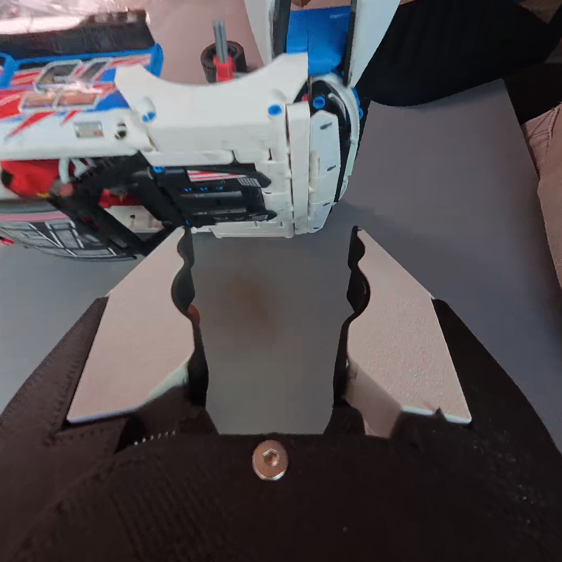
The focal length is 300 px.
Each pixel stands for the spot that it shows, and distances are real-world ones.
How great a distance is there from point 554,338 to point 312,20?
0.205 meters

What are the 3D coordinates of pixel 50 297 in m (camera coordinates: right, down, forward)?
(-0.165, 0.011, 0.209)

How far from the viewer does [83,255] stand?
174 millimetres

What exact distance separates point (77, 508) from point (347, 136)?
13.7 cm

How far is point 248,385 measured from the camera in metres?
0.179

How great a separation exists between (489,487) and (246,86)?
0.123 metres

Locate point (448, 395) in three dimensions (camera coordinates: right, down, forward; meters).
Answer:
(0.036, 0.024, 0.068)

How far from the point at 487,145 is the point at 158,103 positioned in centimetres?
24.9

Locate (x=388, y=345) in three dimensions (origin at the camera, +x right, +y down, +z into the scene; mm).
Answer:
(27, 16, 78)

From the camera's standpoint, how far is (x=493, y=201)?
0.213m

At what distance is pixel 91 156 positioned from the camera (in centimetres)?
11.9

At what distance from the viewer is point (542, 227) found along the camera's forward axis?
0.203 m

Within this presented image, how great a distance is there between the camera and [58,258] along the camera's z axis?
0.726 ft

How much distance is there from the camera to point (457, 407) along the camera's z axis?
0.216ft

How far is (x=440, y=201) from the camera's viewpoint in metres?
0.217

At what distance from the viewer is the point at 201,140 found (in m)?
0.110

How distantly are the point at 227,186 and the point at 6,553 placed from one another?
0.122 metres

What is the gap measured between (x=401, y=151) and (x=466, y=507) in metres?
0.244
